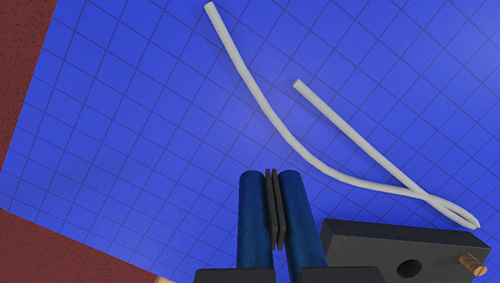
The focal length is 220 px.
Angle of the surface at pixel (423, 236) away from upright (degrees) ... 0
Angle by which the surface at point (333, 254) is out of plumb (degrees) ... 90
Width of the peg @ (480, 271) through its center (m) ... 0.01
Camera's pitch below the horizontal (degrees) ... 71
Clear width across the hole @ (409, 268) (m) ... 0.02
